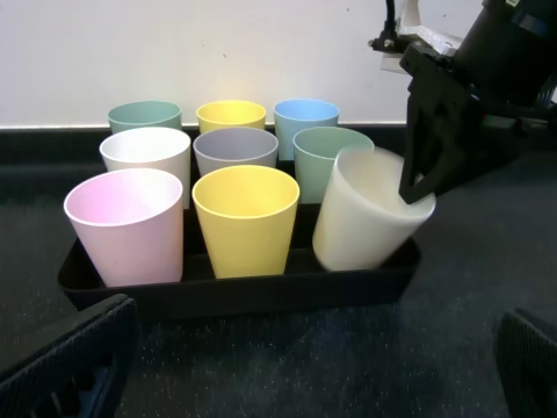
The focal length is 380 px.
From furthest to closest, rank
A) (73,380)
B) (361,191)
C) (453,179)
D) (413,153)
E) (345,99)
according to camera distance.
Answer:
1. (345,99)
2. (361,191)
3. (413,153)
4. (453,179)
5. (73,380)

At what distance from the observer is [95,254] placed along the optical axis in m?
0.255

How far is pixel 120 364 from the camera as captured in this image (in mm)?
97

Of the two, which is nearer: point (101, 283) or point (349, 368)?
point (349, 368)

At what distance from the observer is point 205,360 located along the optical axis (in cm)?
25.3

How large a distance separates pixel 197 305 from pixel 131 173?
0.111 meters

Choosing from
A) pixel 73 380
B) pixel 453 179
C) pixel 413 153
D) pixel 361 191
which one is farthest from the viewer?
pixel 361 191

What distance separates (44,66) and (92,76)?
0.050 meters

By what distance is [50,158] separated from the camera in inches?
18.85

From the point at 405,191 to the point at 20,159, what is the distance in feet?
1.517

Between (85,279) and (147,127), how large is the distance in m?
0.154

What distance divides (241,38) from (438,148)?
28.1 cm

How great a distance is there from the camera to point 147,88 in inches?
17.56

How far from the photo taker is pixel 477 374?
24.2 centimetres

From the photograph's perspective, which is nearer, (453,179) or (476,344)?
(453,179)

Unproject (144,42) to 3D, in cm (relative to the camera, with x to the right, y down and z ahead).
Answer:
(-14.7, -18.3, 42.0)

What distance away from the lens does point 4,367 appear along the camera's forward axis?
70 mm

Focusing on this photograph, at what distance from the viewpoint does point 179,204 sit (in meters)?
0.261

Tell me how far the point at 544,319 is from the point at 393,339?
126 millimetres

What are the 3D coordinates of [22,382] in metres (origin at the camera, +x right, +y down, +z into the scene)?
(-0.045, 0.031, 0.068)

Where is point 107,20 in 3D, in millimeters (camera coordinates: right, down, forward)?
(-182, -201, 408)

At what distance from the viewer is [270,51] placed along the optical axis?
1.424 feet

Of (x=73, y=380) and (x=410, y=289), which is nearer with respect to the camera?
(x=73, y=380)
